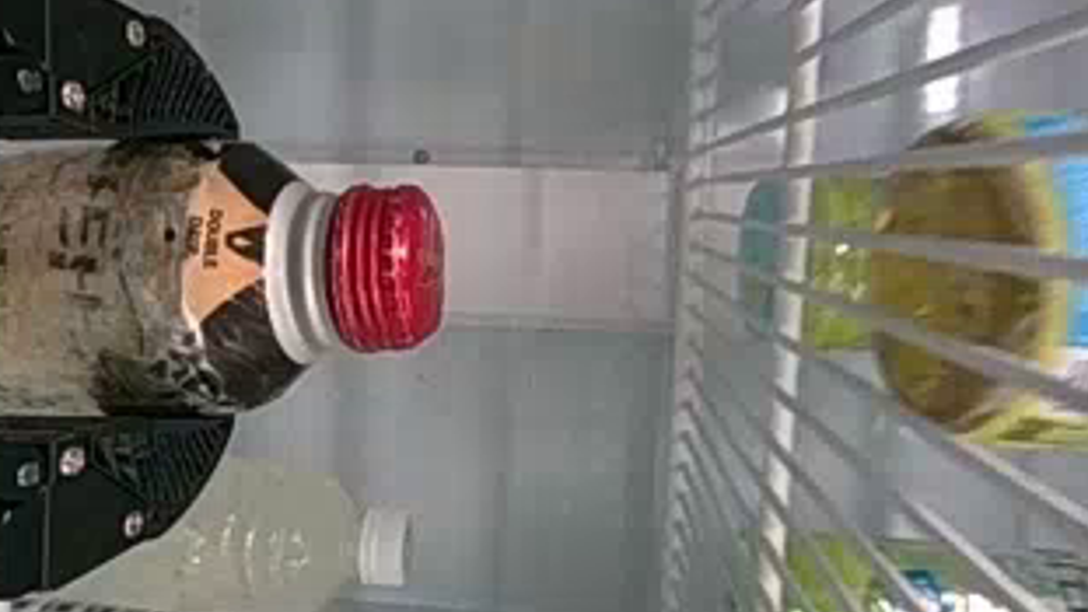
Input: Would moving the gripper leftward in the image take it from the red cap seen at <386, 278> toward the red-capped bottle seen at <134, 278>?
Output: yes
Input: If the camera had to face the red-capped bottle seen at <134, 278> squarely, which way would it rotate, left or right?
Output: left
